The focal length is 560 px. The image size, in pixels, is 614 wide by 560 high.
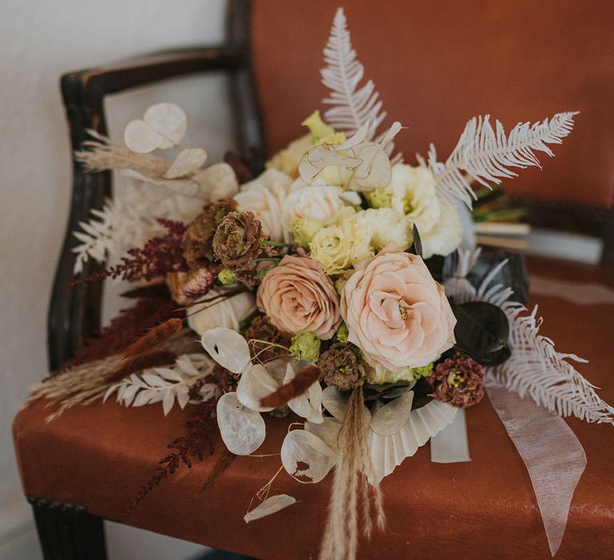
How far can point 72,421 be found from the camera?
0.55m

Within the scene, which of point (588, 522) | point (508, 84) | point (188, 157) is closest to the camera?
point (588, 522)

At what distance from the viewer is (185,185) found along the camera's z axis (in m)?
0.62

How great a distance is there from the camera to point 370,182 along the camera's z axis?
0.55m

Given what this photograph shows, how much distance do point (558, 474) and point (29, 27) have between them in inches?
33.5

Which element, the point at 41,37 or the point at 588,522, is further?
the point at 41,37

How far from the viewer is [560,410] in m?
0.51

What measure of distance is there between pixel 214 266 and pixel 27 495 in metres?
0.32

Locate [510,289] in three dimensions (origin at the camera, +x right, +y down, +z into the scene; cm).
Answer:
(20, 1, 55)

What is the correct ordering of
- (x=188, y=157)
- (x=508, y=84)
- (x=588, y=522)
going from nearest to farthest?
(x=588, y=522)
(x=188, y=157)
(x=508, y=84)

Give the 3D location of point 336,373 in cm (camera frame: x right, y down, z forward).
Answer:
(3, 8, 49)

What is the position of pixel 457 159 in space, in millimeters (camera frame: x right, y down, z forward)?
(153, -122, 566)

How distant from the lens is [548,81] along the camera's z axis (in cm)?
76

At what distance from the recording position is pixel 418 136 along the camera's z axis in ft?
2.79

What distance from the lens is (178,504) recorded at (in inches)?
20.3

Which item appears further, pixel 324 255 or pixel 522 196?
pixel 522 196

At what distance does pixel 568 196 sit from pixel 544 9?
26 cm

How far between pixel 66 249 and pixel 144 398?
0.23m

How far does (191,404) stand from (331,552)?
0.22 metres

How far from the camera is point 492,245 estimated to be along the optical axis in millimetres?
848

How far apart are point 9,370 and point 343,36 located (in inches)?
27.0

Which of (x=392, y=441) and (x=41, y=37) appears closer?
(x=392, y=441)

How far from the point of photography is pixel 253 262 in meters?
0.51
